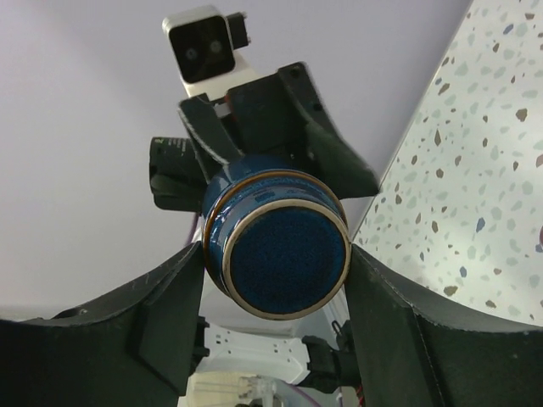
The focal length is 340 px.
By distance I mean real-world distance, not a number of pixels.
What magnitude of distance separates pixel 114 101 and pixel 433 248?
0.608 metres

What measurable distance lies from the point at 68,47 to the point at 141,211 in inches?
12.75

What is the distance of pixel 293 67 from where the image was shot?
237mm

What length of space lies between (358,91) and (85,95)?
504 millimetres

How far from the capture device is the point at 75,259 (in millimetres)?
741

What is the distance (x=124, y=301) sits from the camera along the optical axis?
81 mm

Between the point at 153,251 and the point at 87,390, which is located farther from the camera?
the point at 153,251

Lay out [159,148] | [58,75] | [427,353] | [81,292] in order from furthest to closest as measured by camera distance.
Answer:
[81,292]
[58,75]
[159,148]
[427,353]

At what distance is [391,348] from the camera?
3.21 inches

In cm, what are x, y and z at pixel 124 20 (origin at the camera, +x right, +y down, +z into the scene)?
(-24.7, -30.1, 52.9)

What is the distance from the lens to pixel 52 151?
613 millimetres

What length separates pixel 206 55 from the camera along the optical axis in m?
0.240

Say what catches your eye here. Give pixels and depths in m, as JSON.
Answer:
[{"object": "cup", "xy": [276, 255], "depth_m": 0.123}]

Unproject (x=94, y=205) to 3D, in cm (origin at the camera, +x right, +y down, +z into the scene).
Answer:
(-37.9, -0.6, 68.3)

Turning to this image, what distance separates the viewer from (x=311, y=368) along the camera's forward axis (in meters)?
0.574

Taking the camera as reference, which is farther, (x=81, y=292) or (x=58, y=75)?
(x=81, y=292)

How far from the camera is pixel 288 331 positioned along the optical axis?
989mm

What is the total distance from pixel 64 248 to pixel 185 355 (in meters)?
0.748
